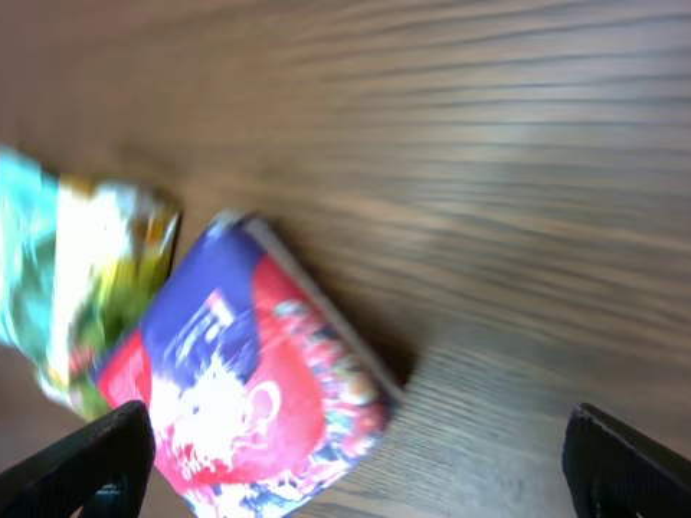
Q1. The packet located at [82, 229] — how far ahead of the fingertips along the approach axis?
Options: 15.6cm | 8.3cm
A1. 15.6cm

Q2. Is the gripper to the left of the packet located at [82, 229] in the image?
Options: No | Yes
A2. No

